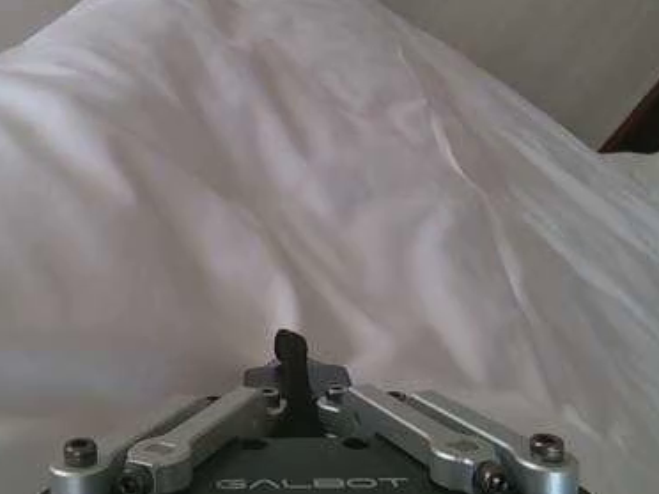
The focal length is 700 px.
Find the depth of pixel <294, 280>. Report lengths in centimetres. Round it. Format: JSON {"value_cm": 28}
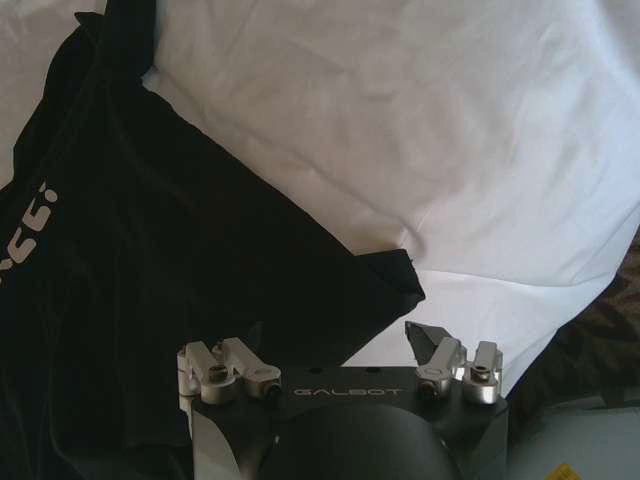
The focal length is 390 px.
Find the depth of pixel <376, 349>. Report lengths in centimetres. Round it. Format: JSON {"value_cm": 27}
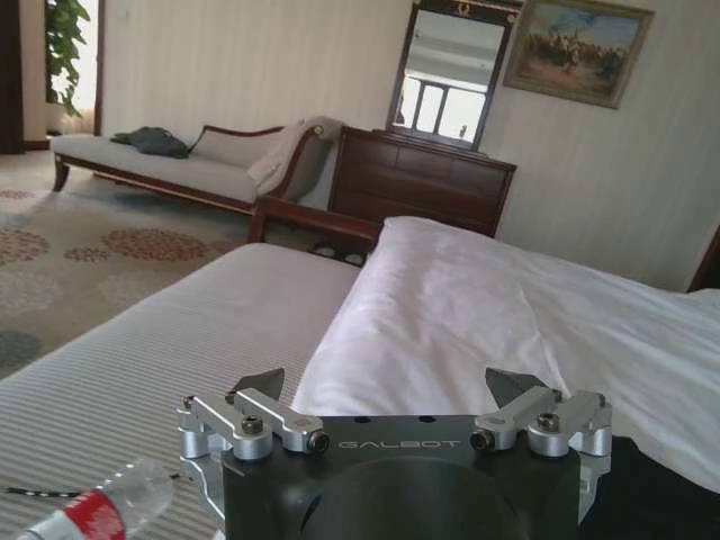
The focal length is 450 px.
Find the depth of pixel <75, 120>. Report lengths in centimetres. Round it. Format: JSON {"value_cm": 463}
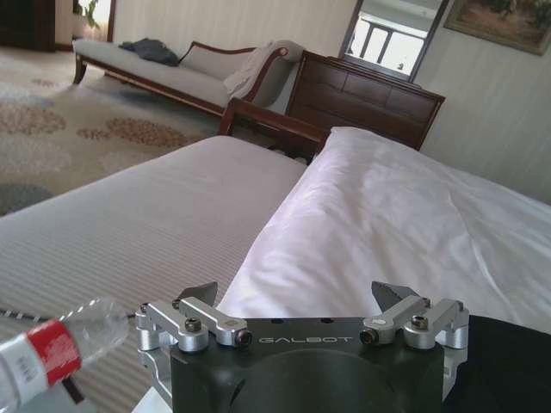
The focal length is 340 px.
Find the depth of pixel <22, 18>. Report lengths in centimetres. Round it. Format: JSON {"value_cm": 343}
